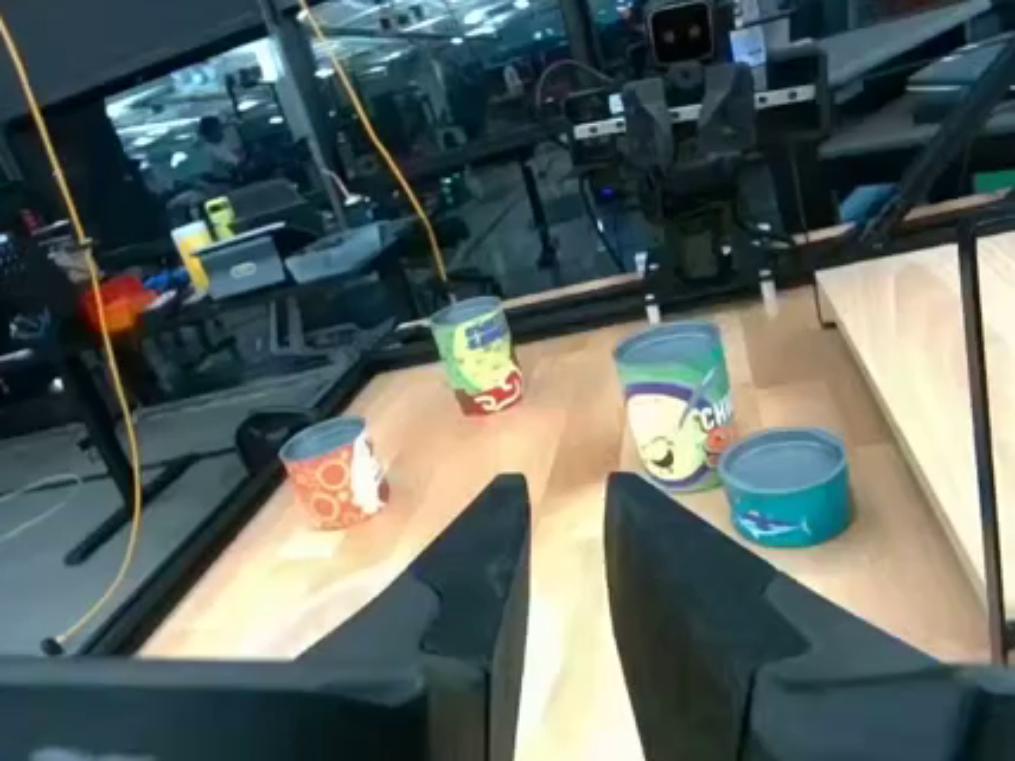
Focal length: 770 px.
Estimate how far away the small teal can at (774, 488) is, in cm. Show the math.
Physical size: about 5.8 cm
Edge pixels: (724, 488), (847, 488)
Size in the image = 847 - 724 = 123 px
Distance from the camera = focal length * physical size / size in the image = 770 * 5.8 / 123 = 36.3 cm
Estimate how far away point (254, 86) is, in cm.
338.4
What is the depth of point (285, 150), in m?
3.462
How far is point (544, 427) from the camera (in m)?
0.599
